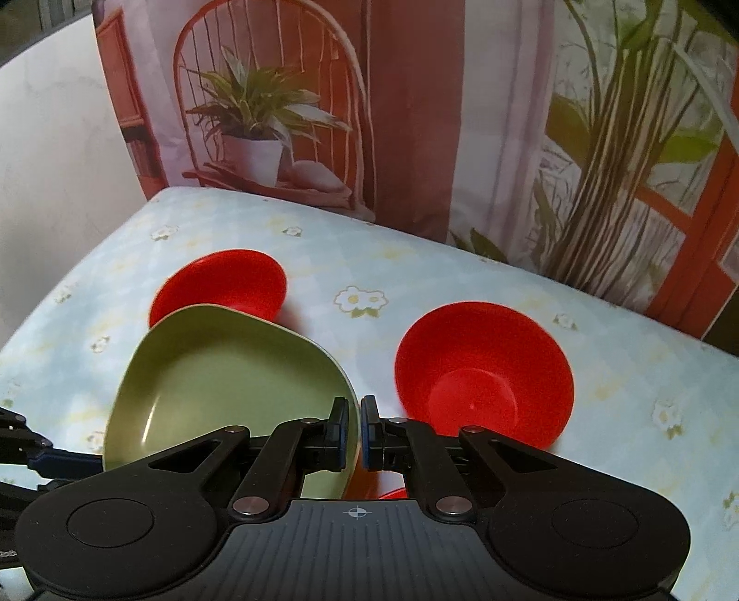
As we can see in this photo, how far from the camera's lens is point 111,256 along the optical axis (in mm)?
398

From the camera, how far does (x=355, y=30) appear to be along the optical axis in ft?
0.930

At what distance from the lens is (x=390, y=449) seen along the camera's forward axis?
0.092 metres

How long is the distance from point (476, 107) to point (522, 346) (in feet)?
0.829

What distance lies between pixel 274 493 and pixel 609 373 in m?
0.300

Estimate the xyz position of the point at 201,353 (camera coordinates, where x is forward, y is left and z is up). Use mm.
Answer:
(193, 91, -19)

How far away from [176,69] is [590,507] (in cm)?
71.9

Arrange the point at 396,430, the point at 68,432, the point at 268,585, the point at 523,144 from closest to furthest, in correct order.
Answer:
the point at 268,585 < the point at 396,430 < the point at 68,432 < the point at 523,144

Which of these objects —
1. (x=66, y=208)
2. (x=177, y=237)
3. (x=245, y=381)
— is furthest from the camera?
(x=66, y=208)

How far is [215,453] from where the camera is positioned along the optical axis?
0.238 feet

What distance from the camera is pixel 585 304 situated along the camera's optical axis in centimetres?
30.0

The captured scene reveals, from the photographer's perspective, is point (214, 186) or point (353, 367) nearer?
point (353, 367)

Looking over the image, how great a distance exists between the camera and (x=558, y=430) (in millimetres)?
166

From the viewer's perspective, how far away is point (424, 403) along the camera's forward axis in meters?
0.233

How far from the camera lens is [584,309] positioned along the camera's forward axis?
295 millimetres

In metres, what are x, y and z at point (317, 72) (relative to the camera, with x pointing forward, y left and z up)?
(0.349, 0.044, 0.312)

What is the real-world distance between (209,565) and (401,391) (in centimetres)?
16.7

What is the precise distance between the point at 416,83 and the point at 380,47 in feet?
0.194

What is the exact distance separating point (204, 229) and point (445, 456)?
0.429 metres

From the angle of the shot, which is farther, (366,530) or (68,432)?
(68,432)

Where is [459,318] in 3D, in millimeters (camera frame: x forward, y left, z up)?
(237, -76, 2)

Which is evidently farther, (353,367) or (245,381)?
(353,367)

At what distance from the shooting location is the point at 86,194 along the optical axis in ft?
2.478
